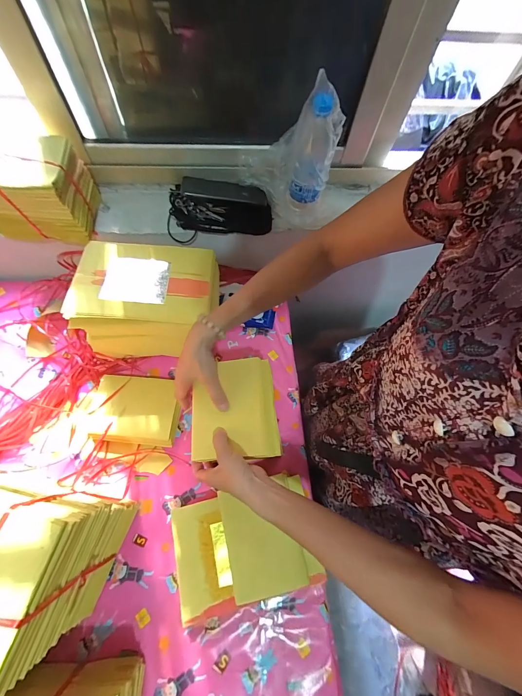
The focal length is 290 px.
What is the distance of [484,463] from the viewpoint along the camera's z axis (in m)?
0.191

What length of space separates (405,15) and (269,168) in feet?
0.901

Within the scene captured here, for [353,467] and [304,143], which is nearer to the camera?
[353,467]

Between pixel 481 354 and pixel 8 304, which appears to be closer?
pixel 481 354

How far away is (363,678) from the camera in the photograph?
1025 mm

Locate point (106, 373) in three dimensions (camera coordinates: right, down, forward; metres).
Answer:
(-0.320, 0.053, 0.611)

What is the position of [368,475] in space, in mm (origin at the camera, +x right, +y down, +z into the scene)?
(146, 172, 398)

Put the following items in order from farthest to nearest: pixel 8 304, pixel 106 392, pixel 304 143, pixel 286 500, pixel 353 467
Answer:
pixel 8 304
pixel 106 392
pixel 304 143
pixel 353 467
pixel 286 500

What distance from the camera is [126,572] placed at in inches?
19.27

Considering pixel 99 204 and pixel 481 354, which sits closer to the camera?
pixel 481 354

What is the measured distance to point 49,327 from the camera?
1.935 feet

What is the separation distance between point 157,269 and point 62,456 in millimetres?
390

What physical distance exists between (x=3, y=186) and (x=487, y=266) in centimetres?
65.1

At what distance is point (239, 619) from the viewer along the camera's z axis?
1.559ft

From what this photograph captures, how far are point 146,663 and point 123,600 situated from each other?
0.089 metres

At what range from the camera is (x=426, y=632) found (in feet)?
0.810

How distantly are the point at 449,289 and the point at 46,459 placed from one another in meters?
0.678

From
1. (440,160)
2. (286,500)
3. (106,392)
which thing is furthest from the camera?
(106,392)

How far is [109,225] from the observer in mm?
611

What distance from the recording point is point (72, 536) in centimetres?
32.8

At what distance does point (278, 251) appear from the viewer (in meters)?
0.689

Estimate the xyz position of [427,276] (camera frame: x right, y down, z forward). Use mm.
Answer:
(157, -67, 278)

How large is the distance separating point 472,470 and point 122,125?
75.4cm
